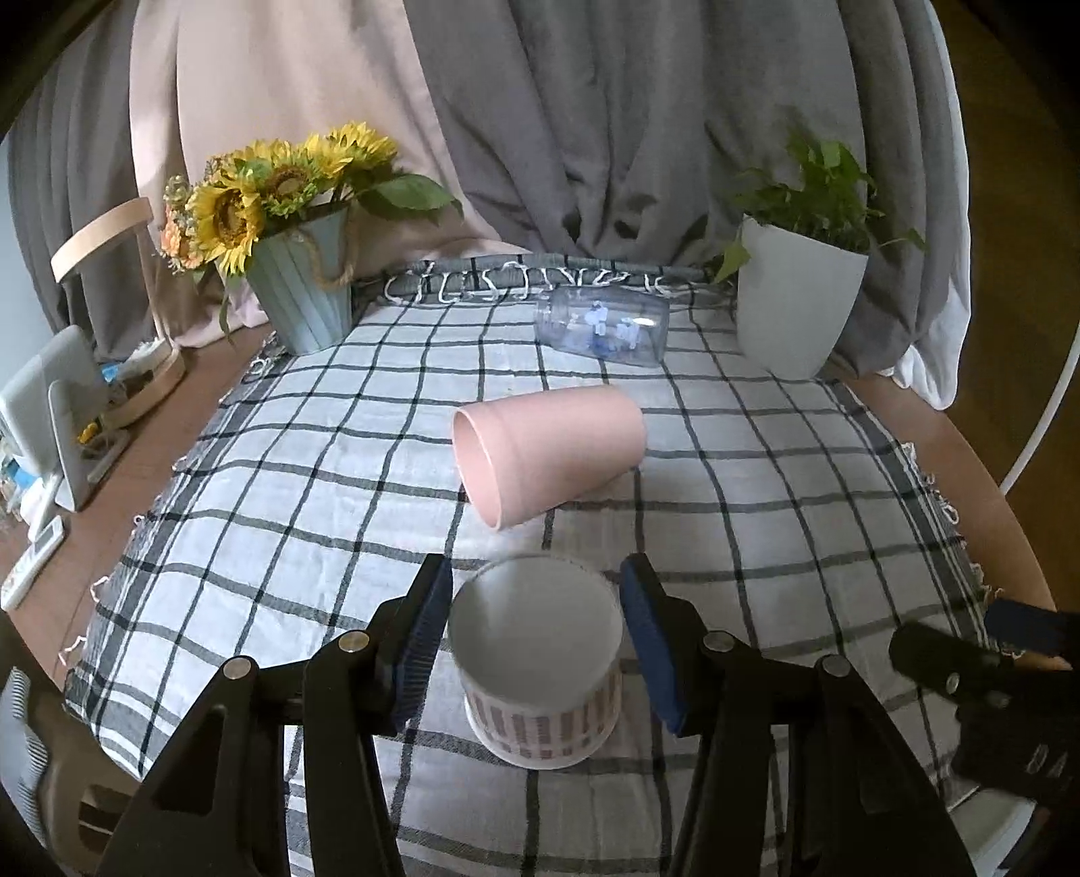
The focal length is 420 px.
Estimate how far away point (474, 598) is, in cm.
11.4
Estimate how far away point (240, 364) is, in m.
0.449
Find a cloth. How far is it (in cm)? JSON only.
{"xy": [774, 506], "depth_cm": 24.7}
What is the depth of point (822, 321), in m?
0.314
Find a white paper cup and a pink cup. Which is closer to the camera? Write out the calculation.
White paper cup: pixel (534, 629), depth ≈ 10.7 cm
Pink cup: pixel (530, 452), depth ≈ 21.3 cm
Comparison: 10.7 < 21.3
Closer: white paper cup
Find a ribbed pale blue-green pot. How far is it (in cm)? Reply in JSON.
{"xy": [312, 318], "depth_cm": 40.5}
